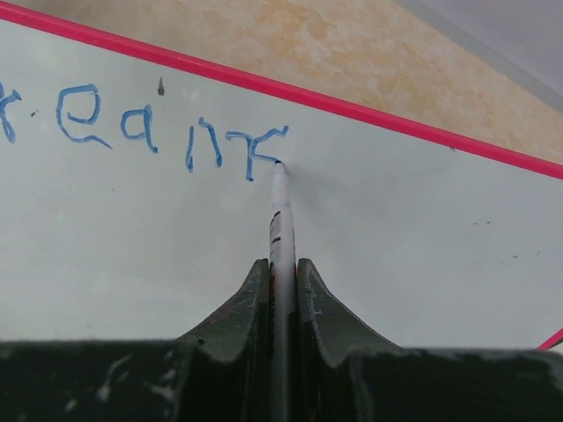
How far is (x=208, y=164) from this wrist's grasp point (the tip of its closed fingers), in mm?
67

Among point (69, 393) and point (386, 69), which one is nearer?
point (69, 393)

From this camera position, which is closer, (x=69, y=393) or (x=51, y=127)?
(x=69, y=393)

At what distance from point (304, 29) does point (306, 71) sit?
50 mm

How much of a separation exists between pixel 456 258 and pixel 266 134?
0.421 feet

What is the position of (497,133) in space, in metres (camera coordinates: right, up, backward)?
(0.249, 0.090, -0.426)

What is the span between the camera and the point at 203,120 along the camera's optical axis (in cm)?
16.9

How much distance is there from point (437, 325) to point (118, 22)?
1.378ft

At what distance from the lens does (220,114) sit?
16.7 centimetres

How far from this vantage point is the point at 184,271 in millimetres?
233

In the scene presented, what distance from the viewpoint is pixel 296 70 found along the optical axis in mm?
415

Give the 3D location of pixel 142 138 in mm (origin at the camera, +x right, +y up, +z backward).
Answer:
(-63, 33, -177)

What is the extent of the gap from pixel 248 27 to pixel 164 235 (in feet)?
0.97

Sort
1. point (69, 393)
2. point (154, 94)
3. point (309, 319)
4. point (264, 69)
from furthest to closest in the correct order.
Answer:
point (264, 69), point (154, 94), point (309, 319), point (69, 393)

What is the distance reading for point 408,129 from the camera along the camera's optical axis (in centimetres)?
16.5

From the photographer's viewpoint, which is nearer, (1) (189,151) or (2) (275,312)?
(2) (275,312)

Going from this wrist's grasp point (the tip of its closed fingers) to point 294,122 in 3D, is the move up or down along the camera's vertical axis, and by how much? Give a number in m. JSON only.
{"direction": "up", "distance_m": 0.060}

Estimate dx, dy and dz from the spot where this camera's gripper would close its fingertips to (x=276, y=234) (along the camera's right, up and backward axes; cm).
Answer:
(-0.4, 1.2, -0.1)

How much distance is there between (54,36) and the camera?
0.497 feet

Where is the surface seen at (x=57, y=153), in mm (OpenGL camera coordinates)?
(-107, 28, -186)

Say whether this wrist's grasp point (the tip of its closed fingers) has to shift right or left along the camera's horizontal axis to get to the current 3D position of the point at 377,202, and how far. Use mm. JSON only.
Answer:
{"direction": "right", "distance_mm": 46}

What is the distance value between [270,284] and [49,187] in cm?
15.2

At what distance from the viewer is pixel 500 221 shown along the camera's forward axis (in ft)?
0.63

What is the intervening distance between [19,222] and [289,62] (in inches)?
11.96

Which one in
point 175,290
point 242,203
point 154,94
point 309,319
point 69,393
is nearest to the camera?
point 69,393

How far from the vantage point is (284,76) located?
0.41m

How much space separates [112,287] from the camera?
0.812 feet
